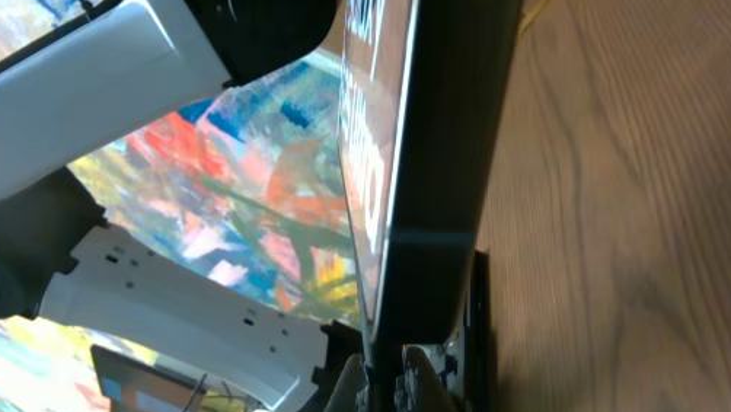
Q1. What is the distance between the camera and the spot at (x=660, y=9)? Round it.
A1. 41 cm

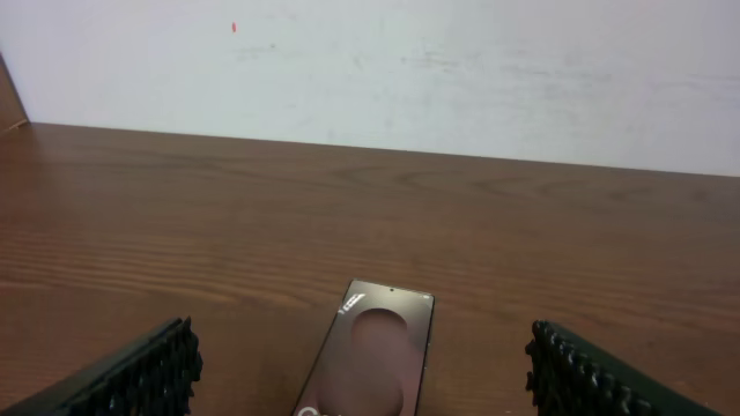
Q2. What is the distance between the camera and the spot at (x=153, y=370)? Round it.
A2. 8 cm

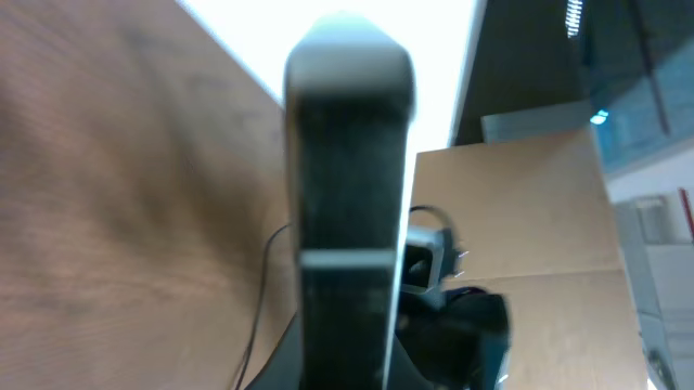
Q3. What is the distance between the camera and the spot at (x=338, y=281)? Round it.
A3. 5 cm

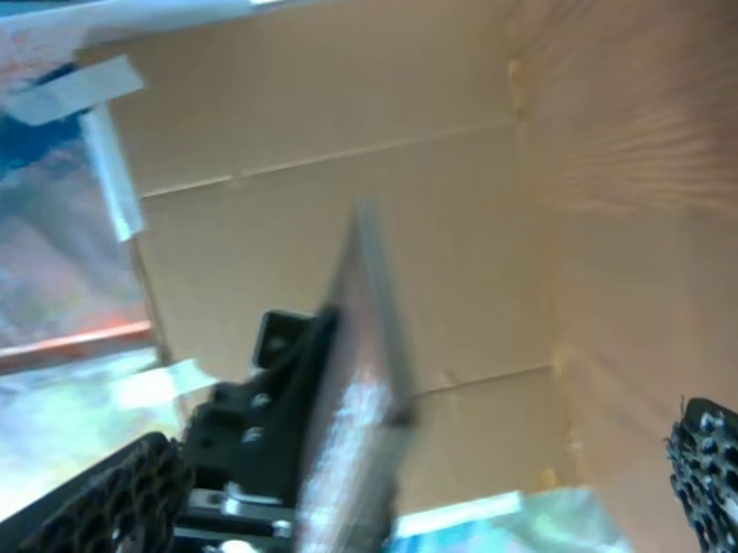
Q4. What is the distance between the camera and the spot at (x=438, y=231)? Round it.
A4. 74 cm

